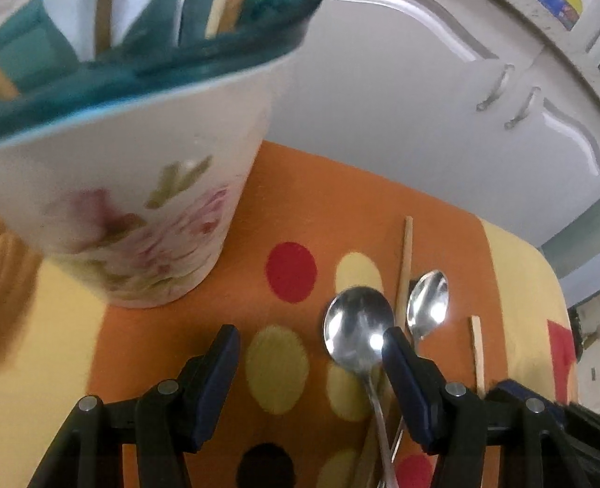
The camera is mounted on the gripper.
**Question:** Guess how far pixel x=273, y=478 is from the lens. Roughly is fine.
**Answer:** Depth: 10 centimetres.

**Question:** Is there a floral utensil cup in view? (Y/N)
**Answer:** Y.

